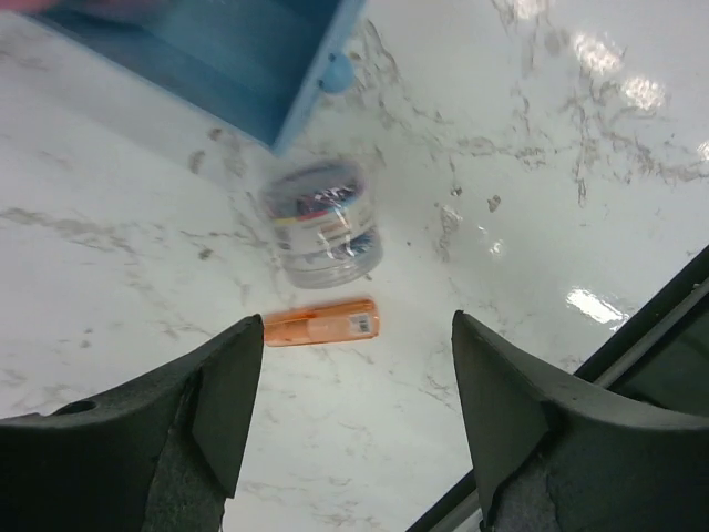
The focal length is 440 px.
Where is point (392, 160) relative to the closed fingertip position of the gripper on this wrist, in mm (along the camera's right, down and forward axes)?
(21, -83, 110)

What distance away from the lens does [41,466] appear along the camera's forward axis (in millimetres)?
51

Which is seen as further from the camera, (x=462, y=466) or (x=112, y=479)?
(x=462, y=466)

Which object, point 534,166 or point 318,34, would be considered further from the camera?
point 534,166

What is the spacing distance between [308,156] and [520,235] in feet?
0.471

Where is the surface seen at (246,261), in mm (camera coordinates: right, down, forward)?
(-76, -4, 290)

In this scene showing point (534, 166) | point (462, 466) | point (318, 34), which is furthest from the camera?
point (462, 466)

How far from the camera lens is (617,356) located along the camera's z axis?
1.073 ft

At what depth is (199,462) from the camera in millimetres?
92

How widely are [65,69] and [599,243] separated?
1.105 ft

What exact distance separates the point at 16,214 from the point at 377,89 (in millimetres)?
242

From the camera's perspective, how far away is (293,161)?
0.260 meters

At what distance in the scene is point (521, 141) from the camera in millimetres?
254

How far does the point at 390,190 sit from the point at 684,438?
0.765 ft

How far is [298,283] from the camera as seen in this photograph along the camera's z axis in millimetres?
244

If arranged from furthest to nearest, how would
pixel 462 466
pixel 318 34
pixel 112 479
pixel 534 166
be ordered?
pixel 462 466, pixel 534 166, pixel 318 34, pixel 112 479

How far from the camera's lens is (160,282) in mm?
297

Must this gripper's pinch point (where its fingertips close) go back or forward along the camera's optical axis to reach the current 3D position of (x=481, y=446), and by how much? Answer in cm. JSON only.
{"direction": "back", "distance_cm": 3.6}

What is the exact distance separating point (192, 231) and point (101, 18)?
0.128 meters

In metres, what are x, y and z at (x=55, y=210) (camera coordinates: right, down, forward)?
(-0.195, -0.037, 0.274)

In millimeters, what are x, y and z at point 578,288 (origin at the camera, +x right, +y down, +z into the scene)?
(150, 15, 298)

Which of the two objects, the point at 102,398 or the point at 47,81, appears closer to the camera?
the point at 102,398

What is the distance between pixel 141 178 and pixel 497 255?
9.11 inches

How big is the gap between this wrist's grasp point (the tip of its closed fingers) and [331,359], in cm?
18.5

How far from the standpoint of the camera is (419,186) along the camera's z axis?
0.876ft

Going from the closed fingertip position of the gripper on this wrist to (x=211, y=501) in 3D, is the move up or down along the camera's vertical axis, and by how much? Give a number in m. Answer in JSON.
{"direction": "down", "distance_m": 0.035}

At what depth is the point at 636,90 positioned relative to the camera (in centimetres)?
24.2
